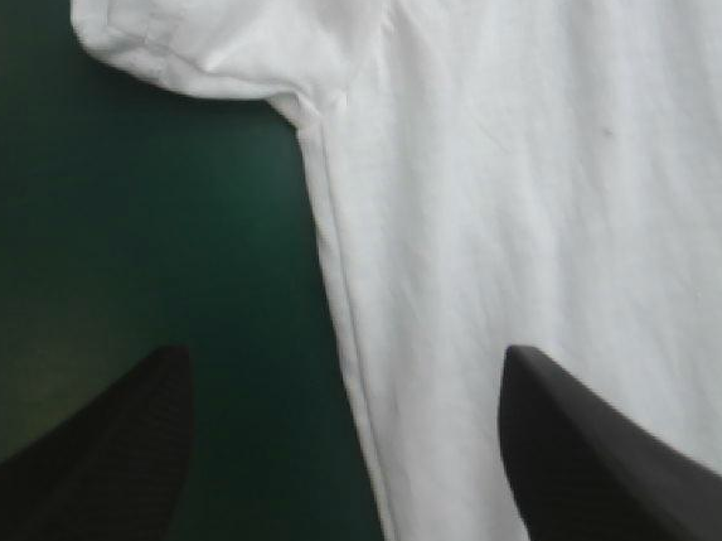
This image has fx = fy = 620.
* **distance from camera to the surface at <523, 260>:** 0.18 meters
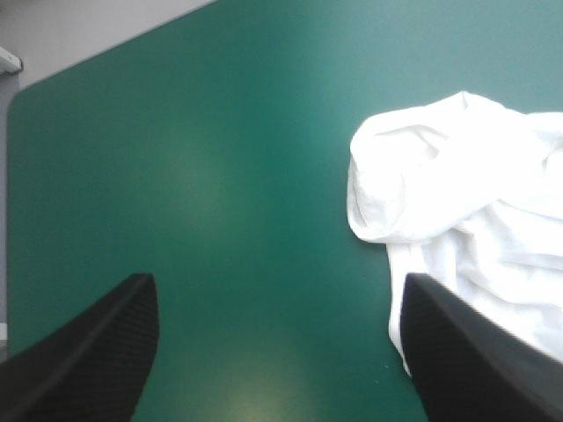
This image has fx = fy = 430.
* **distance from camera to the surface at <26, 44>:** 1.88 meters
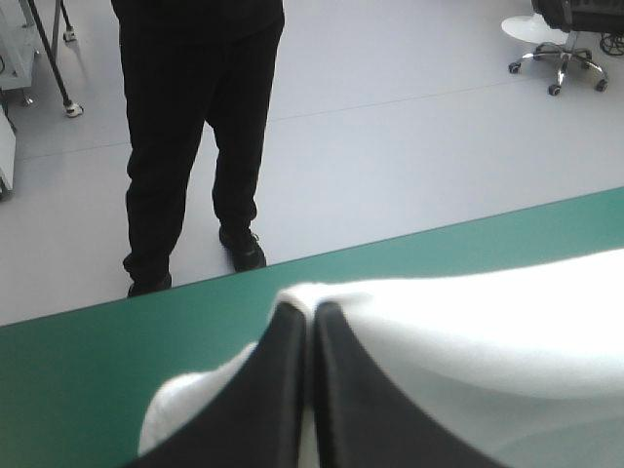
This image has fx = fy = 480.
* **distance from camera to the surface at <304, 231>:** 1.80 meters
